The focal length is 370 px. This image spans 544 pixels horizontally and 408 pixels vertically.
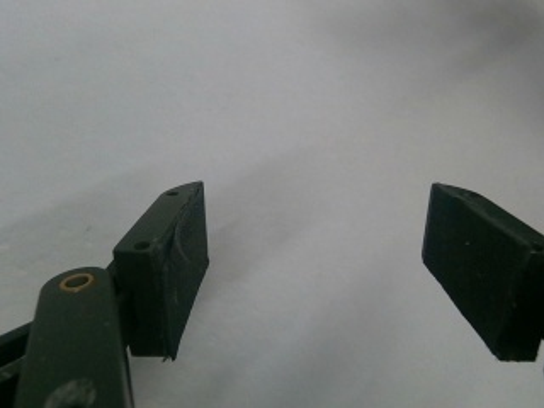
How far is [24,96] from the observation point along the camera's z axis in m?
0.13

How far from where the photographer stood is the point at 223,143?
151mm

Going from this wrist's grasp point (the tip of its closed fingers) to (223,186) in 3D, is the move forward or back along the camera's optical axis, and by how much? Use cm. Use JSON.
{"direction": "forward", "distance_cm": 3.3}

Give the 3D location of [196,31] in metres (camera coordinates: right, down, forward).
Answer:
(-0.034, -0.078, 0.167)

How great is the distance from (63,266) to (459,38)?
0.28 meters

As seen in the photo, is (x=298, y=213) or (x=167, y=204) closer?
(x=167, y=204)

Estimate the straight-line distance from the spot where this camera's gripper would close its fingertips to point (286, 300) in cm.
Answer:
4.3

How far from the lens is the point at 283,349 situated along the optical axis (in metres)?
0.13

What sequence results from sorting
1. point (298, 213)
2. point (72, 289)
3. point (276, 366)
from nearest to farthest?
point (72, 289)
point (276, 366)
point (298, 213)

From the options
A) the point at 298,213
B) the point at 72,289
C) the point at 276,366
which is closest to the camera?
the point at 72,289

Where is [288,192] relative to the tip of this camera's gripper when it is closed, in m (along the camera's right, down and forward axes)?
(-0.005, -0.007, 0.044)

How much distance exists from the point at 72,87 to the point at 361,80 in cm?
13.9

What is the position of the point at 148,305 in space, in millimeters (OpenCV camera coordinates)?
(-23, 19, 68)

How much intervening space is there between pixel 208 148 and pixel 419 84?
0.14 m

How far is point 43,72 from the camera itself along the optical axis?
13.3 centimetres

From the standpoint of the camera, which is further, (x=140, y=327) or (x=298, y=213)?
(x=298, y=213)

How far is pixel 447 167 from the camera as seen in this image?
20.1 centimetres

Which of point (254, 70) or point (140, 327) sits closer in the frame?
point (140, 327)

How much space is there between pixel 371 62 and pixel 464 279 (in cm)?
15.8

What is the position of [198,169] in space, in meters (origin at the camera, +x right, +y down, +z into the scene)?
(-0.028, -0.013, 0.143)

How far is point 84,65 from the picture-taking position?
0.14 m

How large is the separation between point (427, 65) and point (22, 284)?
0.776ft

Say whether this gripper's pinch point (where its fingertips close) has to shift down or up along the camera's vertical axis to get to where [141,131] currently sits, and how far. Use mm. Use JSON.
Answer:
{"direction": "up", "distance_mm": 29}

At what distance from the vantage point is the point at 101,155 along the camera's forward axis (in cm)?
13.0

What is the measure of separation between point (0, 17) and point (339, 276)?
15.9cm

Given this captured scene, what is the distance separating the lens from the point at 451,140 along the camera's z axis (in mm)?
211

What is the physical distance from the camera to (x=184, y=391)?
0.372ft
